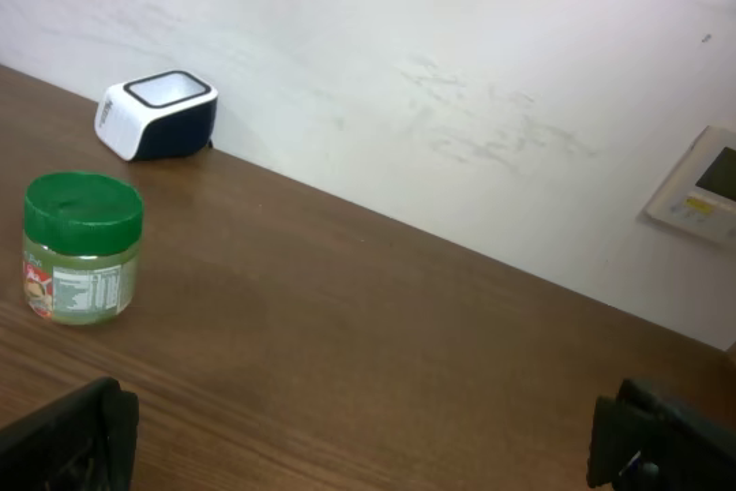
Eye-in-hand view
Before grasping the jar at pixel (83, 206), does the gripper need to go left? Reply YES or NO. YES.
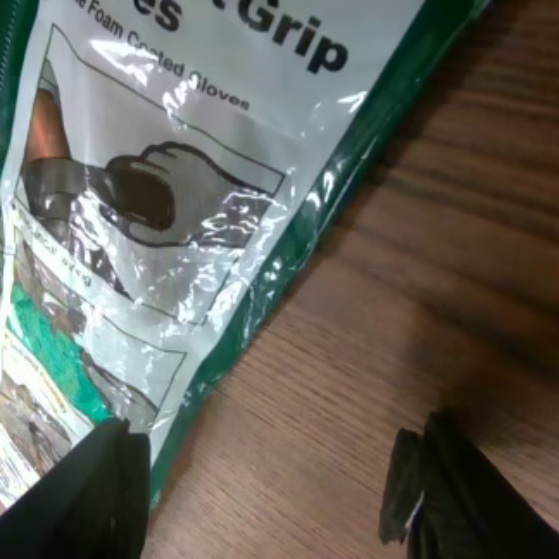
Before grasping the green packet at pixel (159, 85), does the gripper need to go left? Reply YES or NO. YES.
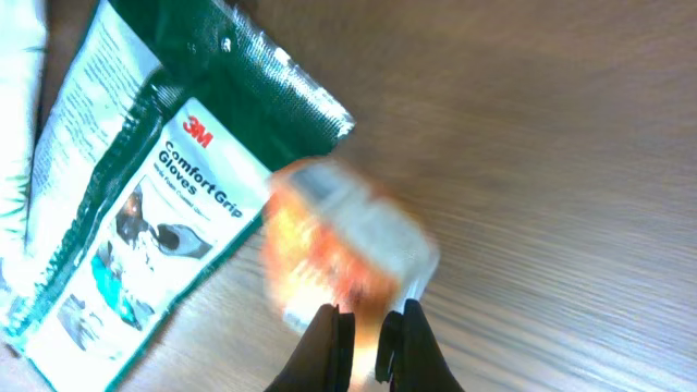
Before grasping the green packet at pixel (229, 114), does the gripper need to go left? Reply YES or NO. YES.
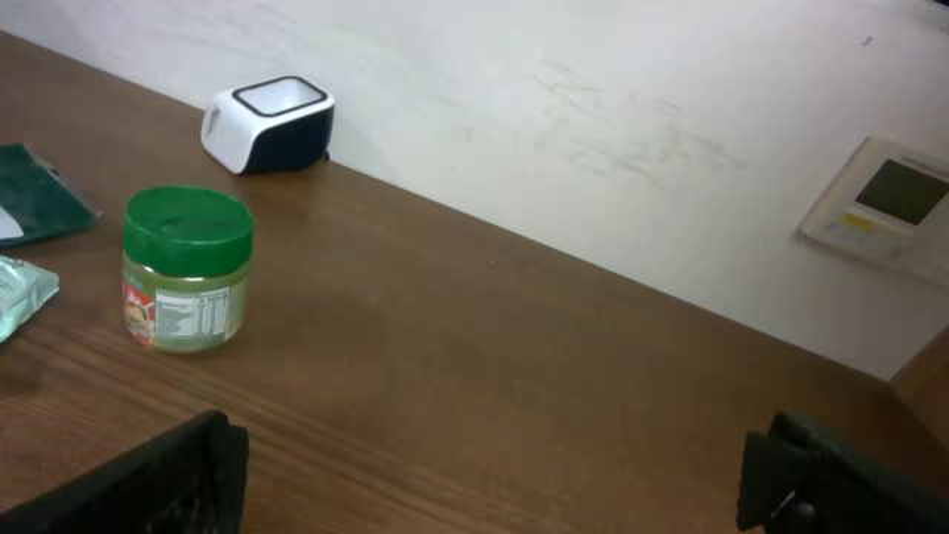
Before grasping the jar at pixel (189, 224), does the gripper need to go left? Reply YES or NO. YES.
